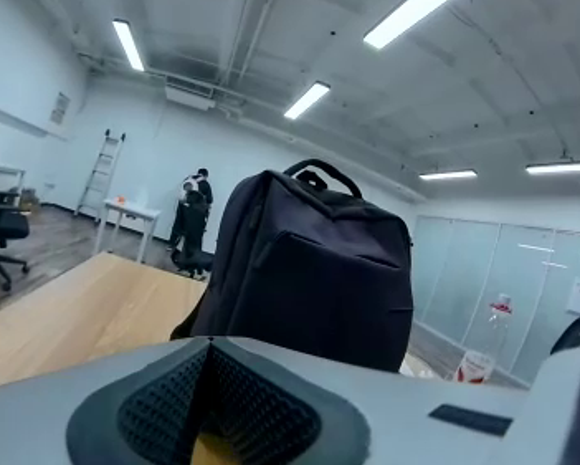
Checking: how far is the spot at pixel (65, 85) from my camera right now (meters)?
2.78 m

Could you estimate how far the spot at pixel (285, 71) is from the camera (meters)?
3.94 m

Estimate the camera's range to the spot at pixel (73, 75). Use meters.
2.89 m

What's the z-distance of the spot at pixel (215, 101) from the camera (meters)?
4.07 m

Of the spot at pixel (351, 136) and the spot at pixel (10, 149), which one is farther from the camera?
the spot at pixel (351, 136)

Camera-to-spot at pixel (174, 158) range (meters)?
4.34 m

